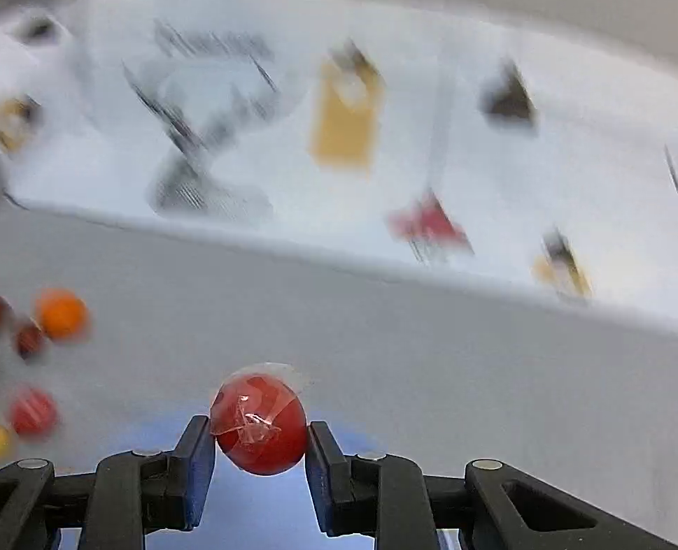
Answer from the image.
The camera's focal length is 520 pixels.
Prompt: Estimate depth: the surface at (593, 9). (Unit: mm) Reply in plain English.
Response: Close to 471 mm.

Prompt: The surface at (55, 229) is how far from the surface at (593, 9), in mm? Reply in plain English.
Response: That's roughly 605 mm.

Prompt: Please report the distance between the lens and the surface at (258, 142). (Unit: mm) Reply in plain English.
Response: It's roughly 535 mm from the lens.

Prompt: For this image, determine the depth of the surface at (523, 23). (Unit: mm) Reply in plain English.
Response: Estimated at 488 mm.

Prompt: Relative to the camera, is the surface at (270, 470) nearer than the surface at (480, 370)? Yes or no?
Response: yes

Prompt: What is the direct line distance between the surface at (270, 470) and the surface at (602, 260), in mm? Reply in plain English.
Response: Approximately 467 mm.

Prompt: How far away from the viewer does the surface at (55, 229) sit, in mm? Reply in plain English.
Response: Depth: 452 mm.

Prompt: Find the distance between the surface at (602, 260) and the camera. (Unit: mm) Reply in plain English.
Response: About 494 mm from the camera.

